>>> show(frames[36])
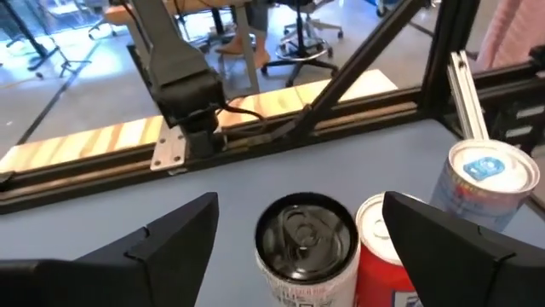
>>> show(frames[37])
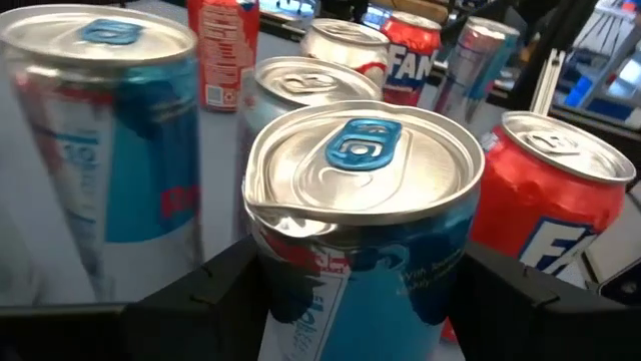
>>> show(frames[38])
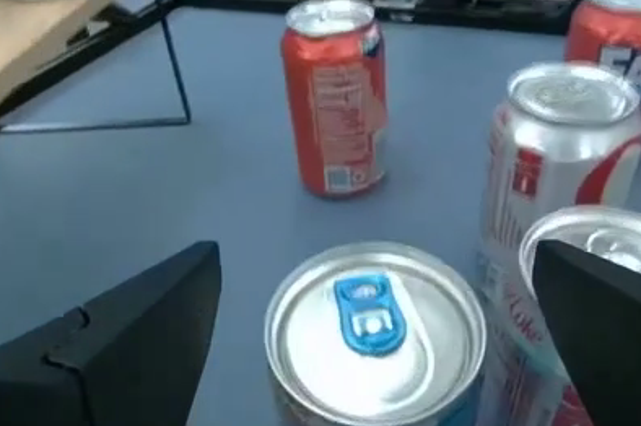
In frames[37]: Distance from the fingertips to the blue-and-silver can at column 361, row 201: 0.049 m.
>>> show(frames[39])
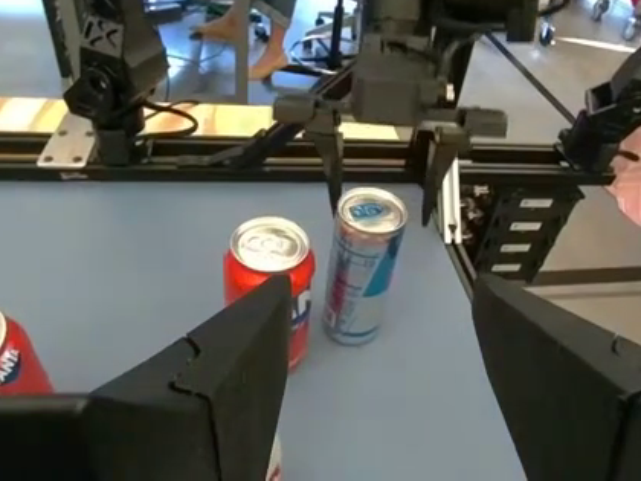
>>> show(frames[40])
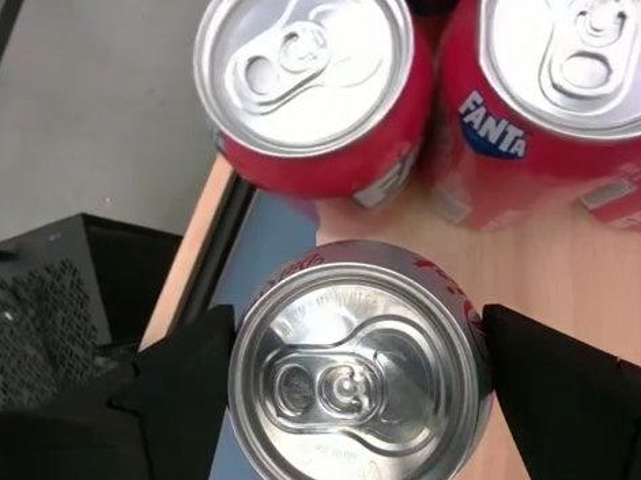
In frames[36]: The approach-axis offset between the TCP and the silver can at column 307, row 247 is 0.017 m.
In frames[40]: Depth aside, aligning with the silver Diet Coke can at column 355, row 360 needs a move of 0.002 m to the left and 0.001 m down.
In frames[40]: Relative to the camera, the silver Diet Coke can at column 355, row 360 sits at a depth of 0.097 m.
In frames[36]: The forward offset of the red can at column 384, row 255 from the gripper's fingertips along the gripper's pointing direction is 0.035 m.
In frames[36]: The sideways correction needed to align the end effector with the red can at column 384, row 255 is 0.054 m to the right.
